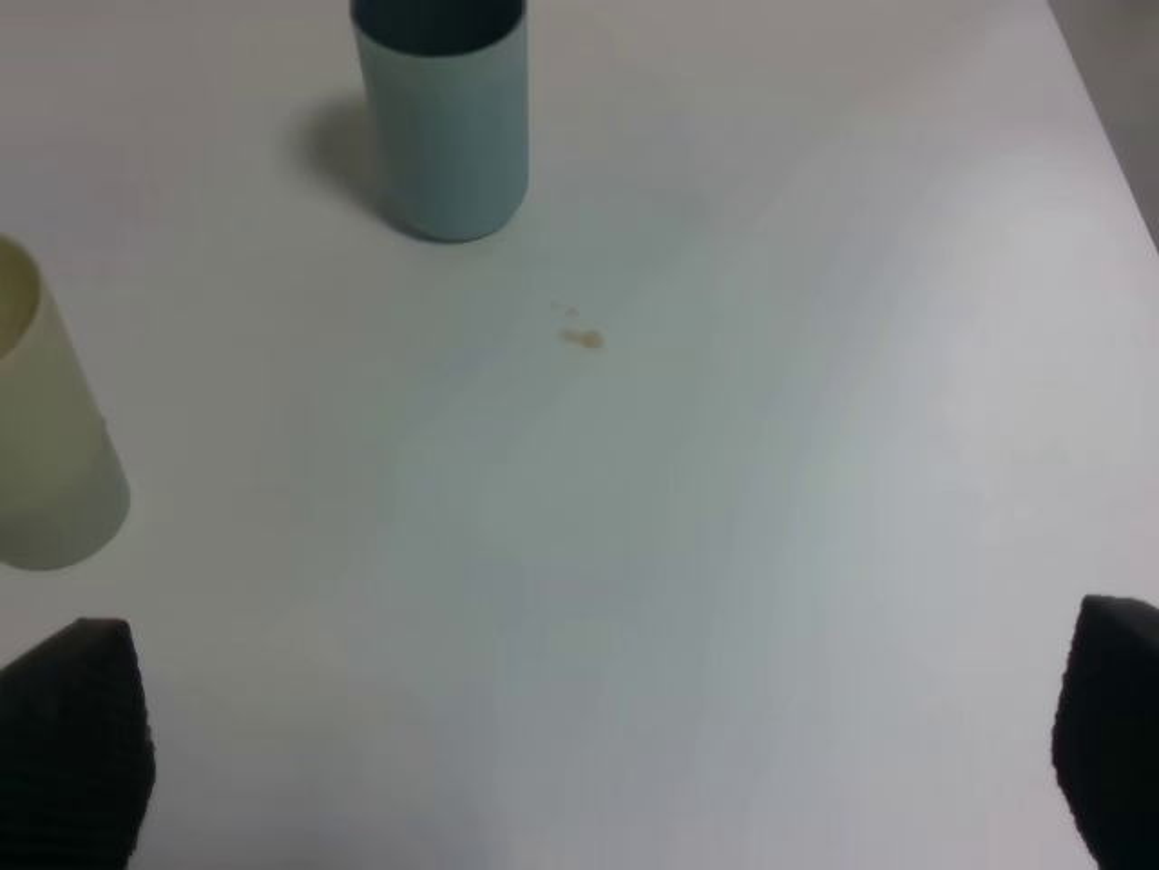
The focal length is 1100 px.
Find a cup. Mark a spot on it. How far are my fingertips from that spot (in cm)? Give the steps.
Where the fingertips would meet: at (606, 711), depth ≈ 12.0 cm
Cup: at (444, 62), depth ≈ 41.2 cm
Forward = object depth − fingertip depth = 41.2 − 12.0 = 29.2 cm
Right of the fingertips ≈ -5.4 cm
Down from the fingertips ≈ -16.9 cm
Distance = √(forward² + right² + down²) = √(29.2² + (-5.4)² + (-16.9)²) = 34.2 cm
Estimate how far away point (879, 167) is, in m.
0.54
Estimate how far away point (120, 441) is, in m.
0.42
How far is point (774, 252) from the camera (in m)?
0.50
